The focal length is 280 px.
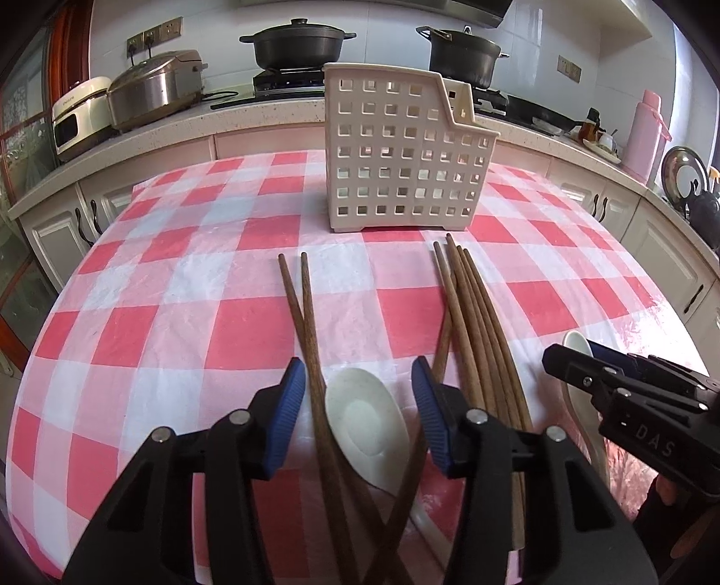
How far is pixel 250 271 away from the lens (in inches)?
8.09

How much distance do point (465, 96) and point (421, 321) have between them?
0.764 ft

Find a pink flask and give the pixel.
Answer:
(648,131)

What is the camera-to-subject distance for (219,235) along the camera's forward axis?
0.241 meters

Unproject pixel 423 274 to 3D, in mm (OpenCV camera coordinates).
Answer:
(50, -17, 211)

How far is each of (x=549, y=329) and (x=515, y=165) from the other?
48.3 centimetres

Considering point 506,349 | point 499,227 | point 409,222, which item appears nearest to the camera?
point 506,349

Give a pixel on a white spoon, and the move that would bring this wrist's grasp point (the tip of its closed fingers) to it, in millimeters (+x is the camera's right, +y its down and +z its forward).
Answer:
[365, 419], offset (3, 21, -13)

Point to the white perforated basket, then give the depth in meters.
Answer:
(405,149), 0.196 meters

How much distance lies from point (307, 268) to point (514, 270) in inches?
7.13

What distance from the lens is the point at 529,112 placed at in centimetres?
69.5

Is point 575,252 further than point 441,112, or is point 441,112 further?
point 575,252

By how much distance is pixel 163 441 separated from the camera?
59 millimetres

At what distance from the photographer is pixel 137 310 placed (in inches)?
6.69

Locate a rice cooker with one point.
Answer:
(153, 88)

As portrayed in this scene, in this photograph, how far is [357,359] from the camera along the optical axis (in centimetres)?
15.6

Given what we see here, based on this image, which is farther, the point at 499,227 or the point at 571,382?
the point at 499,227

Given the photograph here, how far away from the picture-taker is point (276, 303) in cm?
18.3

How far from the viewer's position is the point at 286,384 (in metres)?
0.099

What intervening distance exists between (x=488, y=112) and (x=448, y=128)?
21.49 inches

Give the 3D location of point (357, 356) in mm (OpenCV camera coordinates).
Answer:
(-1, 35, 158)
